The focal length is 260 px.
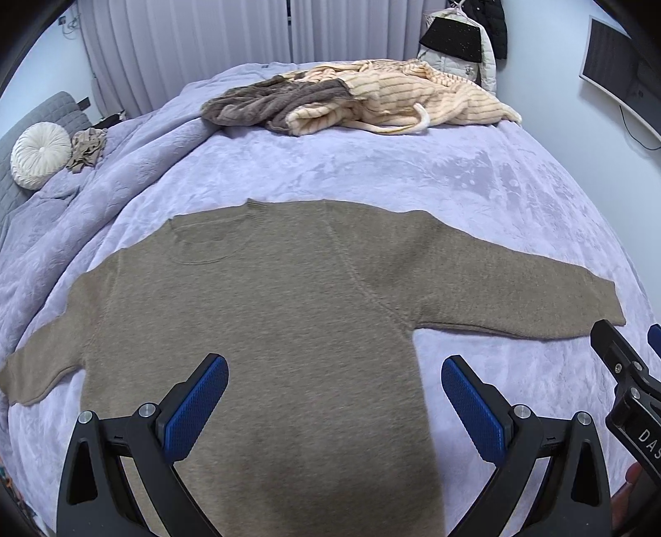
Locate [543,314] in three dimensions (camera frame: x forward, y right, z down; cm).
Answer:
(21.9, 25.0, 4.9)

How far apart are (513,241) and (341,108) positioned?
40.2 cm

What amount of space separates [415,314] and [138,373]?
0.305 m

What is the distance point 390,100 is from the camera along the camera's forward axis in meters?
0.438

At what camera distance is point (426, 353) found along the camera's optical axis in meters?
0.214

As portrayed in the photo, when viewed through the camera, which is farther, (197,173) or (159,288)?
(197,173)

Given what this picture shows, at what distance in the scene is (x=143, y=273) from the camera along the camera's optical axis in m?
0.283

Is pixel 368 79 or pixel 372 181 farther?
pixel 368 79

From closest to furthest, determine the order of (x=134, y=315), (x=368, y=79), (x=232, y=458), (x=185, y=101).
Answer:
(x=232, y=458) < (x=134, y=315) < (x=368, y=79) < (x=185, y=101)

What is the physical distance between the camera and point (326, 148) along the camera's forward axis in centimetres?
39.5

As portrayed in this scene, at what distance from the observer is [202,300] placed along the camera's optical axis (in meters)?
0.262

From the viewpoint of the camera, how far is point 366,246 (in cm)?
28.1

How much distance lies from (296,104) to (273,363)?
45.9 centimetres

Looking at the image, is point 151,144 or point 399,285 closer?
point 399,285

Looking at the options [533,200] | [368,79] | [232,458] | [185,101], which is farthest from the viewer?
[185,101]

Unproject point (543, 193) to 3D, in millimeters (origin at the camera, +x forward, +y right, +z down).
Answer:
(333, 387, -145)

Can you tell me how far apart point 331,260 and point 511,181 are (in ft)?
1.188

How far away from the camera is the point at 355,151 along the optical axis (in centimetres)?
38.2

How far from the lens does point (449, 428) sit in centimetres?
16.9

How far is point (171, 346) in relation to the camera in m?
0.230

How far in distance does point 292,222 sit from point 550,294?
34.2cm

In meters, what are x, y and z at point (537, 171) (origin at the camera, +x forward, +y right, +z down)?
(0.367, 0.418, -0.205)

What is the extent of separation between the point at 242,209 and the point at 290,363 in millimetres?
223
